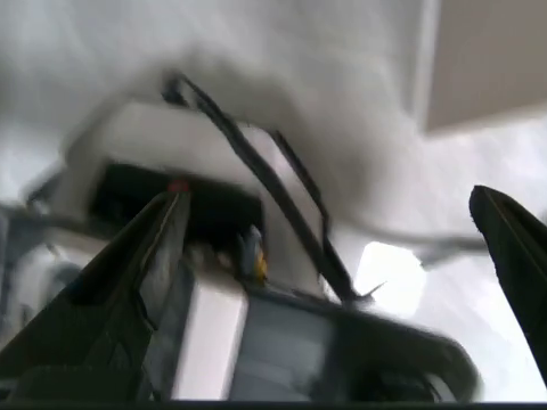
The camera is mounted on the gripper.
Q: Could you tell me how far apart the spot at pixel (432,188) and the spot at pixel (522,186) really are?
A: about 171 millimetres
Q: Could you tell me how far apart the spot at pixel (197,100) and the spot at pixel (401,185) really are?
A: about 443 millimetres
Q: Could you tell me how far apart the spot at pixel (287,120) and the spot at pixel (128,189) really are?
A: about 351 millimetres
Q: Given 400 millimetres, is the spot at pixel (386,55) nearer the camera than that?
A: no
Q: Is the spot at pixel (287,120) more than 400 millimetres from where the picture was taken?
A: yes
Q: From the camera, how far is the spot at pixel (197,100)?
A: about 566 millimetres
